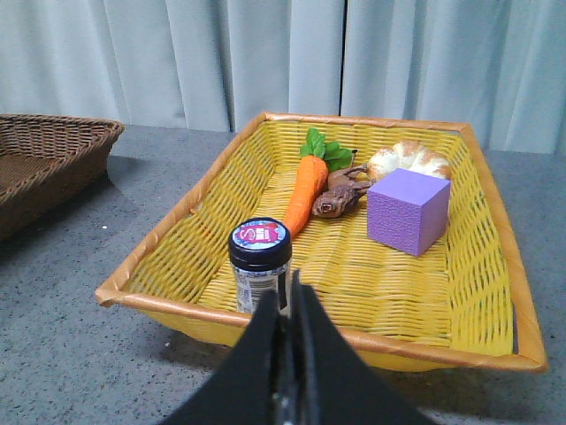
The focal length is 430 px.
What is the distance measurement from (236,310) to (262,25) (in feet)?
1.599

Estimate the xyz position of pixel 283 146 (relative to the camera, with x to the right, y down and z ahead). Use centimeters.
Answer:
(0.4, -7.7, 60.2)

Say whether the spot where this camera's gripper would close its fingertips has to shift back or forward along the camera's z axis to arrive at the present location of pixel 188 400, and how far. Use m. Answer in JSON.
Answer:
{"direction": "back", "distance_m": 0.048}

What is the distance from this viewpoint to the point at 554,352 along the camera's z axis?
33.6cm

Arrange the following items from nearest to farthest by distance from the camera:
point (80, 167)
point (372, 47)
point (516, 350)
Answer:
point (516, 350)
point (80, 167)
point (372, 47)

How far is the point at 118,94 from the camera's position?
805 millimetres

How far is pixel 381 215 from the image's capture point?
0.437 metres

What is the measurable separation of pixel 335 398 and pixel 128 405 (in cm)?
28.4

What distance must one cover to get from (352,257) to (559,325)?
180mm

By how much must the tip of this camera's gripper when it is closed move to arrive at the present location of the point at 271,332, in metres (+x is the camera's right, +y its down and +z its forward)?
(-0.005, -0.006, -0.028)

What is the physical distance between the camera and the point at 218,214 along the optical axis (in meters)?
0.461

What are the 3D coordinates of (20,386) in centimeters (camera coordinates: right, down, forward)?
(-18.7, 13.3, 31.7)

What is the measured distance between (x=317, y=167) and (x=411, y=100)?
26.9 cm

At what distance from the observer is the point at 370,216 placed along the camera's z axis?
449mm

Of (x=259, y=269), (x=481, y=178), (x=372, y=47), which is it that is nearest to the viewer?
(x=259, y=269)

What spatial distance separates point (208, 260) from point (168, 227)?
5.2 centimetres

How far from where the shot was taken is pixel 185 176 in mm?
622

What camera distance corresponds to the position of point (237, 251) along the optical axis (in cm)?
31.5

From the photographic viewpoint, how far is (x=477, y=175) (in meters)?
0.450

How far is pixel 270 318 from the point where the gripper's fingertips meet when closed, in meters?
0.024

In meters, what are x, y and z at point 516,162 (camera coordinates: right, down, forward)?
(0.347, -0.058, 0.646)

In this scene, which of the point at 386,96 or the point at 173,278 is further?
the point at 386,96

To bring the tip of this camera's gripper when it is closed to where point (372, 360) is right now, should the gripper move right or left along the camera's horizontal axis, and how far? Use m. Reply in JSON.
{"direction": "right", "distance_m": 0.058}

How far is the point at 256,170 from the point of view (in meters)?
0.553

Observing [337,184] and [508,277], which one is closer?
[508,277]

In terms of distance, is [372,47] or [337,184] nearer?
[337,184]

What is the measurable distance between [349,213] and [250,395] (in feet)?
1.460
